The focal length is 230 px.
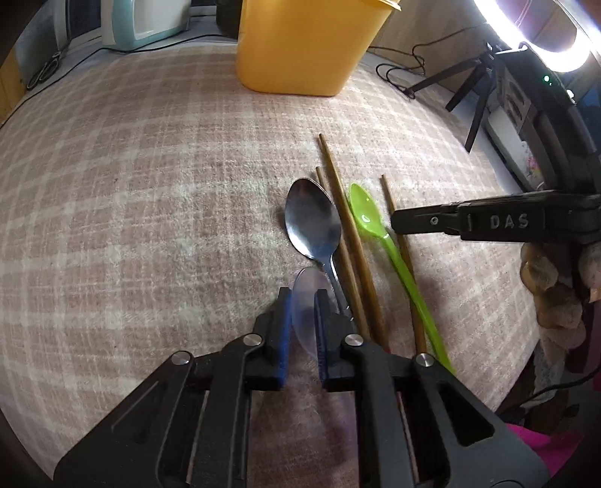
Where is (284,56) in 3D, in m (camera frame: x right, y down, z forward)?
(-0.015, -0.163, 0.161)

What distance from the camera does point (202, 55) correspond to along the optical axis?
211mm

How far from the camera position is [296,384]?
109mm

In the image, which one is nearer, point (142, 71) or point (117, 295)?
point (117, 295)

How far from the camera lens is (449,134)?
0.30 metres

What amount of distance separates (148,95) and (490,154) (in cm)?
61.1

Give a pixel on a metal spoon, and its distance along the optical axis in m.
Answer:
(311, 225), 0.144 m

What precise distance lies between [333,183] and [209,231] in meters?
0.10

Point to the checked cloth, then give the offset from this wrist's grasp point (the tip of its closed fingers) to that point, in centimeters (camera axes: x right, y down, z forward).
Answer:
(150, 225), offset (-9.2, -4.3, -1.0)

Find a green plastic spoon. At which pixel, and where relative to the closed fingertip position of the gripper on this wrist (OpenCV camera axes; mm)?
(366, 216), offset (47, -50, 31)

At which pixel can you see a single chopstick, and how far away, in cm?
(390, 202), 18.2 cm

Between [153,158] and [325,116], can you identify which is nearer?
[153,158]

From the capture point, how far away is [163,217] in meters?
0.12

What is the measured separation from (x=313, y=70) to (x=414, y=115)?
18.7cm

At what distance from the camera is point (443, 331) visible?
14.9cm

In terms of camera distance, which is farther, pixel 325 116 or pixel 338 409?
pixel 325 116

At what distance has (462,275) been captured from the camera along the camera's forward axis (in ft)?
0.59

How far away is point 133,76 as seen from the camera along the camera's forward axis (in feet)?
0.55

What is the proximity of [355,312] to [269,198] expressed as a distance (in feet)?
0.30

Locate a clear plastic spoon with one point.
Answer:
[306, 322]

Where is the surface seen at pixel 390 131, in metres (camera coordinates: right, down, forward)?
(0.104, -0.124, 0.235)

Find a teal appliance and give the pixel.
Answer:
(147, 22)

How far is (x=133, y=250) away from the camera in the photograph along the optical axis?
4.37 inches
